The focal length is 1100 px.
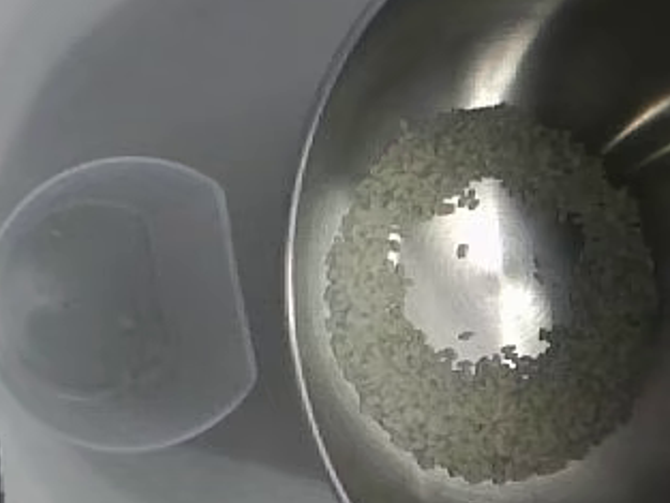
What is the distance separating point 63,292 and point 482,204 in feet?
0.44

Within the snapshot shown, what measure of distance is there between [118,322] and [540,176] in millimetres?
144

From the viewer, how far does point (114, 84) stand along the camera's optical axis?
13.74 inches

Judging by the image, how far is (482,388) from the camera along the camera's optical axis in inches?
14.06

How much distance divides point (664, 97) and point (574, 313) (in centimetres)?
7.6

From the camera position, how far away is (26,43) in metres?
0.34

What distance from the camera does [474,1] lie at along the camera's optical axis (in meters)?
0.32

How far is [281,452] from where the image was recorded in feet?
1.15

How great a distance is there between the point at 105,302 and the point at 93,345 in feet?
0.04

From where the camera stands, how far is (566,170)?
14.40 inches

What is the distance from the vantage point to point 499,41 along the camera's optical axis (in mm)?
344

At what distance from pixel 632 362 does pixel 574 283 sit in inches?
1.28

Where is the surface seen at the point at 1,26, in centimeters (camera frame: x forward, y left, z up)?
(34.1, 10.1, 6.8)

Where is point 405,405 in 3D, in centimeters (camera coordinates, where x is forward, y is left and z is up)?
(35.4, -2.3, -4.9)

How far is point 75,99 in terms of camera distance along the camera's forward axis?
1.131ft

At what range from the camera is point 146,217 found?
347 millimetres

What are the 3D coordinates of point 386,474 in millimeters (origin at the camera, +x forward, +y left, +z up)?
(339, -16, -68)

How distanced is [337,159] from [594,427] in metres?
0.12
